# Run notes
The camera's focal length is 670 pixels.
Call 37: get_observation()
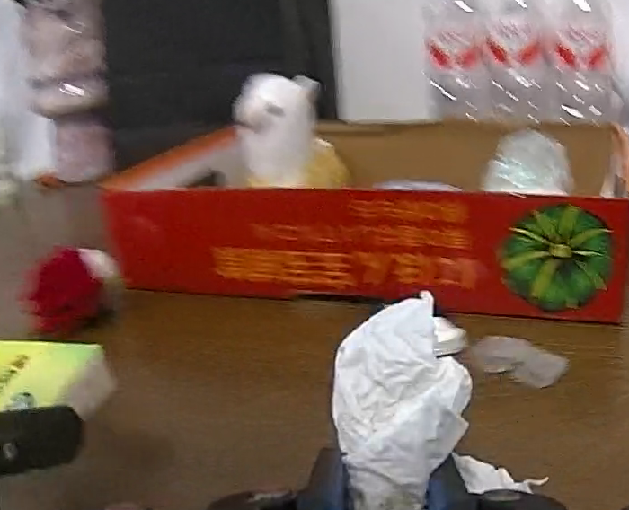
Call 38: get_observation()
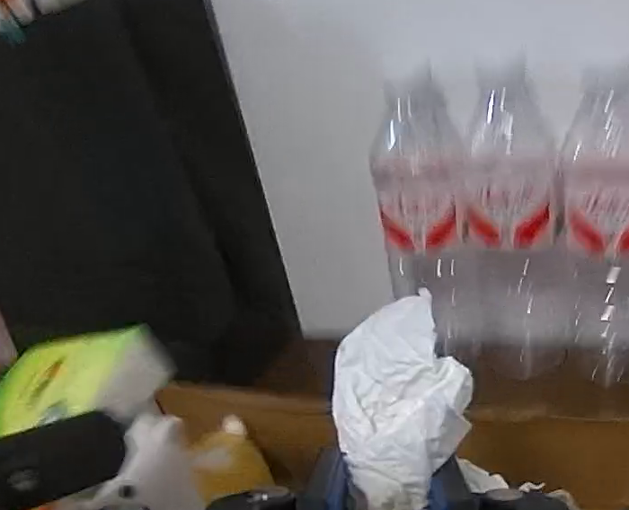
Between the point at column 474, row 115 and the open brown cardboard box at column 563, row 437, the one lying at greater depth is the point at column 474, row 115.
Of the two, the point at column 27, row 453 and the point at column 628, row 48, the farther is the point at column 628, row 48.
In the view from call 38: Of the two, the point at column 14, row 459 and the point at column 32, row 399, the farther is the point at column 32, row 399.
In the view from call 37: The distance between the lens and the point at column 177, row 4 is 666 mm.
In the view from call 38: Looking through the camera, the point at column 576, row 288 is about 407 mm away.
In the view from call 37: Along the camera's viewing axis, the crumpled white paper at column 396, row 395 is 130 mm out.
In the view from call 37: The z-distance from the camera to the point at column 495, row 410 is 267 mm.
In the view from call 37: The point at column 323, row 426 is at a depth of 272 mm.
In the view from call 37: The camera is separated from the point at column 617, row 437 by 238 mm.
